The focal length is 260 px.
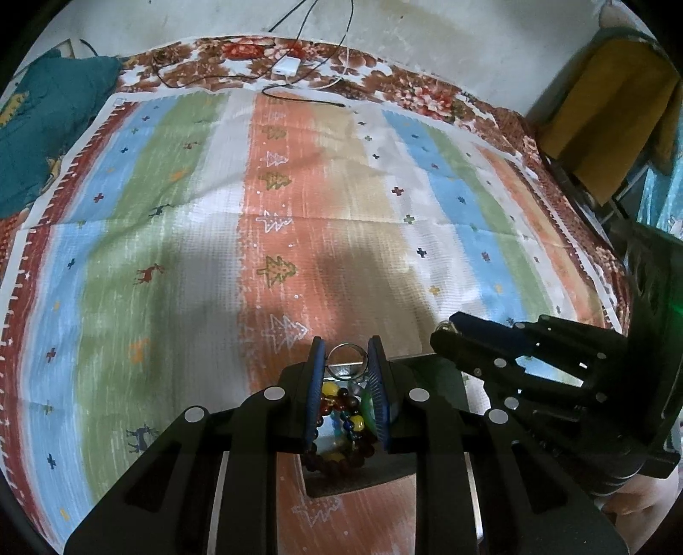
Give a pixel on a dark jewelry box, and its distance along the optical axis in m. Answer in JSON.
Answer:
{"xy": [363, 474], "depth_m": 0.169}

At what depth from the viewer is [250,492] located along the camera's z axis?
3.9 centimetres

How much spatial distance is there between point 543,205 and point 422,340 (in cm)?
77.8

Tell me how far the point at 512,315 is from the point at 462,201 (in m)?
0.230

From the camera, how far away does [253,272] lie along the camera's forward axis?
260 mm

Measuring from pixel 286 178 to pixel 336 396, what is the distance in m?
0.276

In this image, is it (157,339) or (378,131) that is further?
(378,131)

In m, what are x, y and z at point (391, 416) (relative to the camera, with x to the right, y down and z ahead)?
(0.015, 0.042, 0.071)

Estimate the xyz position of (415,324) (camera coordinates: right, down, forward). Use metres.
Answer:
(0.084, 0.052, 0.285)

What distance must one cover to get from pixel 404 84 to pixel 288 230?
75.9 centimetres

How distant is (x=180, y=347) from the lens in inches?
7.71

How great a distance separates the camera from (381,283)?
0.300 metres

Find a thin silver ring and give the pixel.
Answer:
(347,355)

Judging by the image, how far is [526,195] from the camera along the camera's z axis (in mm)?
638

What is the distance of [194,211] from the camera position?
266 mm

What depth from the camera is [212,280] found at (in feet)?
0.788

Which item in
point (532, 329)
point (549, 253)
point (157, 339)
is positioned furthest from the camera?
point (549, 253)

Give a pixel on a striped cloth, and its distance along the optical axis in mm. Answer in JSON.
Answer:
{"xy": [298, 212], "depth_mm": 321}

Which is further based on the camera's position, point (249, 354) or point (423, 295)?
point (423, 295)

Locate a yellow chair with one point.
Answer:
(605, 119)

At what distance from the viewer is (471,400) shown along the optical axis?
24.4 centimetres
